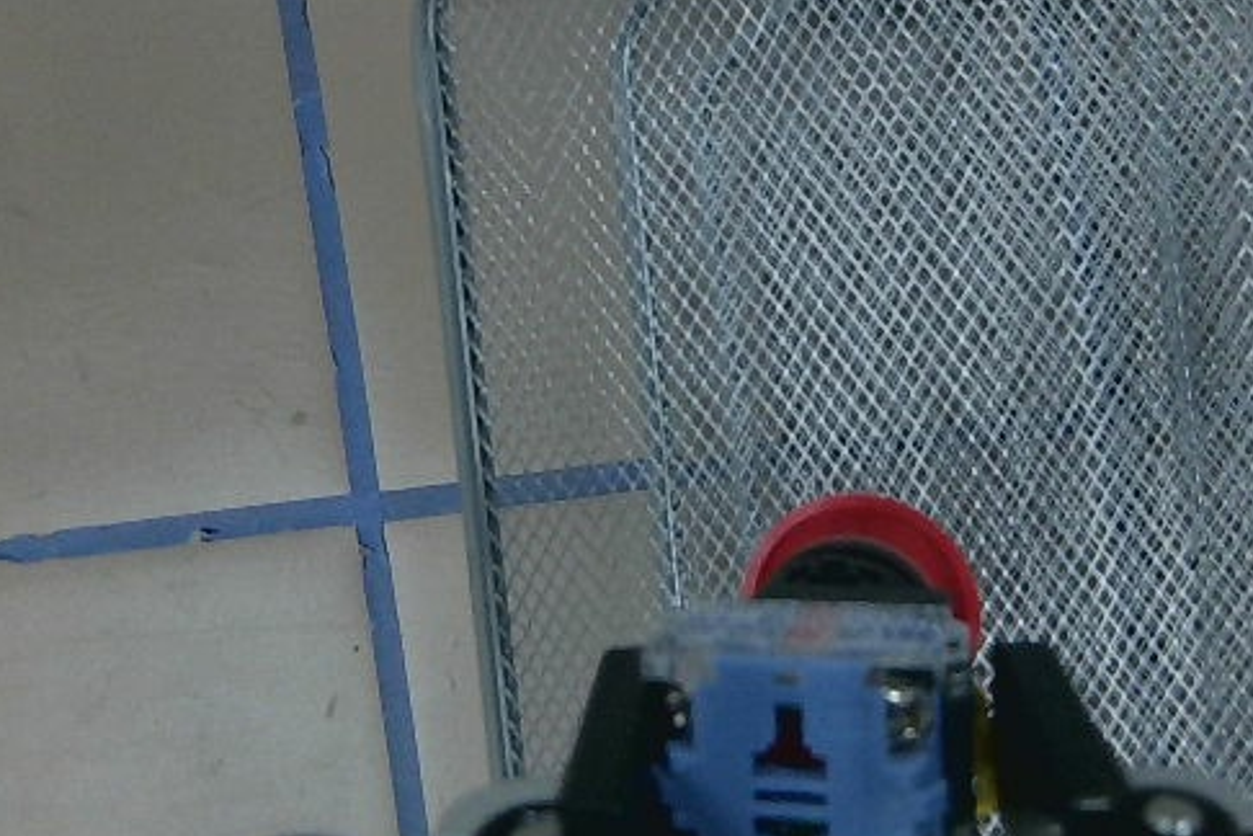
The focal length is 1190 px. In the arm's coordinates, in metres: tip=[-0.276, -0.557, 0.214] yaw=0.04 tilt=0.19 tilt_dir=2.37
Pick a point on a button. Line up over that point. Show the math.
Button: pixel (859, 558)
Going straight down, the gripper lands at: (825, 724)
Gap right in the image ≈ 0.004 m
Gap up in the image ≈ 0.016 m
Image right, in the arm's axes = (cos(yaw), sin(yaw)) = (cos(0.04), sin(0.04)) = (0.999, 0.040)
Image up, in the arm's axes = (-sin(yaw), cos(yaw)) = (-0.040, 0.999)
Move = gap right · image right + gap up · image up = 0.004 · (0.999, 0.040) + 0.016 · (-0.040, 0.999) = (0.003, 0.016) m
Target = tip + move = (-0.276, -0.557) + (0.003, 0.016) = (-0.273, -0.541) m
Length of the move = √(0.003² + 0.016²) = 0.016 m
Lined up before the move (within 0.02 m)? 0.016 < 0.02, so yes
